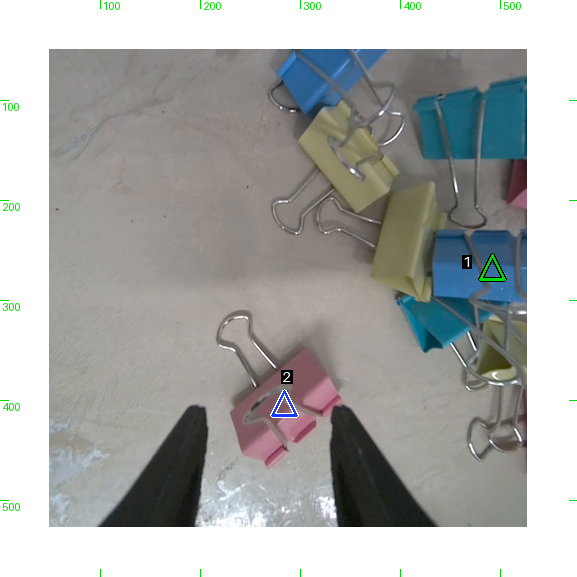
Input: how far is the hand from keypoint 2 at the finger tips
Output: 0.058 m
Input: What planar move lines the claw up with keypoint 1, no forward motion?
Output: Right 0.100 m, up 0.021 m
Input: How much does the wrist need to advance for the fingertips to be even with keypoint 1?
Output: 0.060 m
